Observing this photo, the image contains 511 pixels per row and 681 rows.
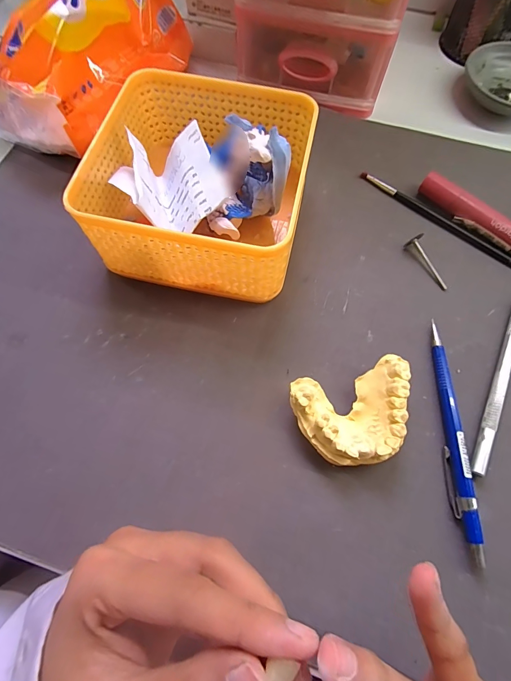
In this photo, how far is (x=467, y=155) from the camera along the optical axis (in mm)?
302

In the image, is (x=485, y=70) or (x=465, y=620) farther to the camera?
(x=485, y=70)

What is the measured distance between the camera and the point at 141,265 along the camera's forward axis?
0.220 metres

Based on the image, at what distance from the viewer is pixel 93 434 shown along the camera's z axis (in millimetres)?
205

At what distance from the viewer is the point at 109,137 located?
0.708 feet

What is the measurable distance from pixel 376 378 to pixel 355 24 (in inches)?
10.52

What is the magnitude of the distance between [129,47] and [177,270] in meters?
0.223

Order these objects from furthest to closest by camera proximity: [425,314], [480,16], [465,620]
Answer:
1. [480,16]
2. [425,314]
3. [465,620]

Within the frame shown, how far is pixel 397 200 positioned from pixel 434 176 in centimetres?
3.0

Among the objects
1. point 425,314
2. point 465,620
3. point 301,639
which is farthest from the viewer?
point 425,314

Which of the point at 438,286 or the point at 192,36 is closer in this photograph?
the point at 438,286

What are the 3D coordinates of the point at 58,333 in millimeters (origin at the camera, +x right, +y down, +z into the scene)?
(-132, -5, 227)

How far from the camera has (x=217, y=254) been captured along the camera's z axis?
19.1cm

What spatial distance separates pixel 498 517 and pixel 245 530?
14.1cm

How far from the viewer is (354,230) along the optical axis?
0.261 m

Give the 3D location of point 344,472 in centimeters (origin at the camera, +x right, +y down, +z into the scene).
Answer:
(5.2, 7.6, 19.6)

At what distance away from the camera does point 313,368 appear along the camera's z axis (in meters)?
0.220

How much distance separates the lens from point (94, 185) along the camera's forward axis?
0.211 meters

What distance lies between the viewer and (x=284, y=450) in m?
0.202

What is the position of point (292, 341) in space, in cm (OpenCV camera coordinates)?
(2.5, 0.0, 22.8)

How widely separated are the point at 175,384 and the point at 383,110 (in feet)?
1.030

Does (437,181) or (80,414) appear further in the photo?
(437,181)

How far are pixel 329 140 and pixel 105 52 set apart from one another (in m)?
0.197
